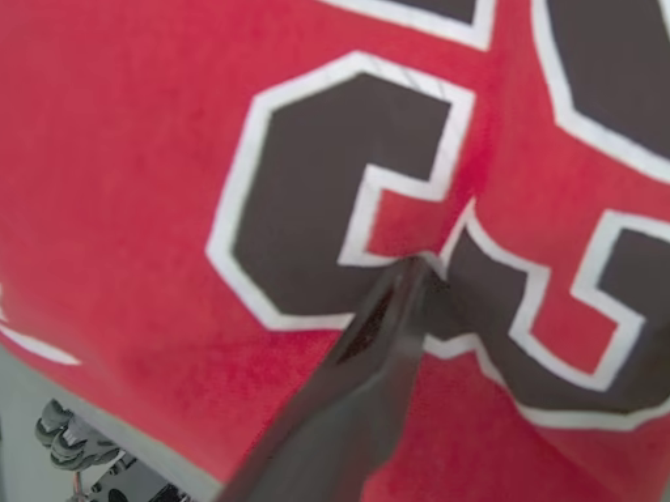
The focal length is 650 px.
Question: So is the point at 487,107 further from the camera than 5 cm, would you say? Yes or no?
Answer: yes

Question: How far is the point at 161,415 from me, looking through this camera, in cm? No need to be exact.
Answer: 15 cm

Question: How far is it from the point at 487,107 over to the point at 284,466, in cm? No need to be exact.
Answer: 6 cm

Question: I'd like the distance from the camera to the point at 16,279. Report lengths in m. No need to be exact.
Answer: 0.16 m

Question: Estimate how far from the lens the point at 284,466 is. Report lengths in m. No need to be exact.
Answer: 0.07 m

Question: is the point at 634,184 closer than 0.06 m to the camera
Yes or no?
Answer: no

